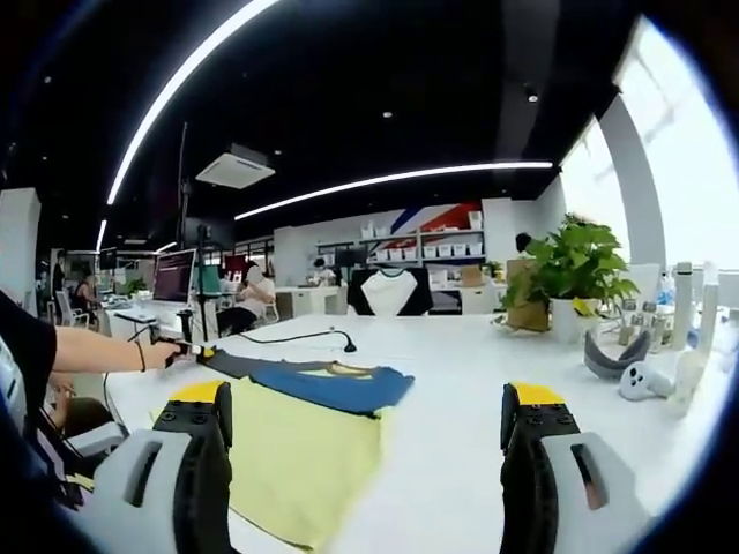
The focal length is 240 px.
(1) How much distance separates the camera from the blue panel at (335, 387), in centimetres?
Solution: It's about 43.9 centimetres away.
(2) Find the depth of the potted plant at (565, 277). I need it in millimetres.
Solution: About 472 millimetres.
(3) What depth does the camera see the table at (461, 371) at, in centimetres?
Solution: Roughly 48.0 centimetres.
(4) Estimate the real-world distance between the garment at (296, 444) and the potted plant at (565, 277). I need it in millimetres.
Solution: About 678 millimetres.
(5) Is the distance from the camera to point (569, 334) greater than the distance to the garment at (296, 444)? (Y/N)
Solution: Y
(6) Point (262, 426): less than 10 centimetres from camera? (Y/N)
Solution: N
